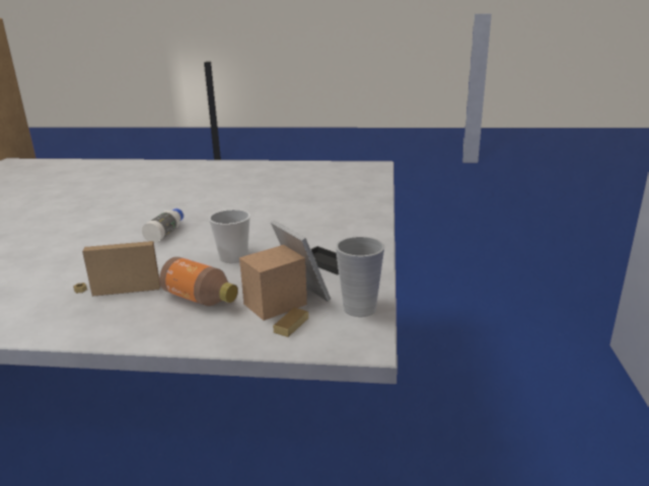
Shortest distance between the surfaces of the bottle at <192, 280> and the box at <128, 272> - 2.7cm
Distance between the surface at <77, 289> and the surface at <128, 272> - 9.6cm
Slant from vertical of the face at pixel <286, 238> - 19 degrees
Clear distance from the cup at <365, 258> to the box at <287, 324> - 5.8cm
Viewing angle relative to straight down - 66 degrees
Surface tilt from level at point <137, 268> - 90 degrees
